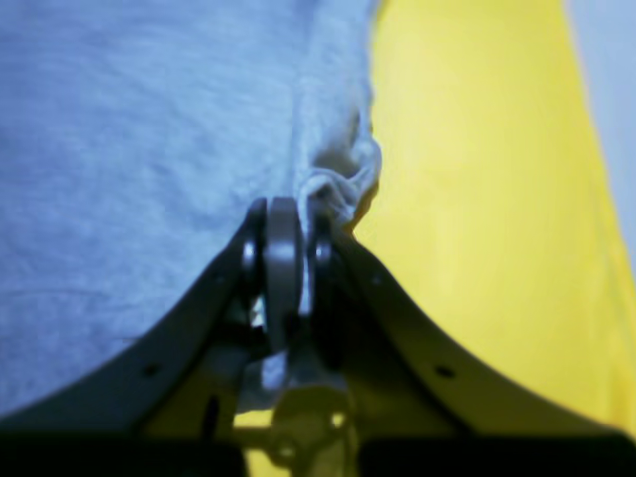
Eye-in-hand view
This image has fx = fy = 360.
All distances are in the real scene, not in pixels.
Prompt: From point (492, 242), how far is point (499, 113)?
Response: Roughly 10.7 centimeters in a straight line.

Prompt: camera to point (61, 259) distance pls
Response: Looks like 18.6 centimeters.

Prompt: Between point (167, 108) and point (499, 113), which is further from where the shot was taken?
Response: The more distant is point (499, 113).

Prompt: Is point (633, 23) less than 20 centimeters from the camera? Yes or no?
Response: No

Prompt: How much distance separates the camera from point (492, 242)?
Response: It's roughly 27.0 centimeters from the lens.

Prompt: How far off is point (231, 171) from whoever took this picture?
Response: The camera is 21.4 centimeters from point (231, 171).

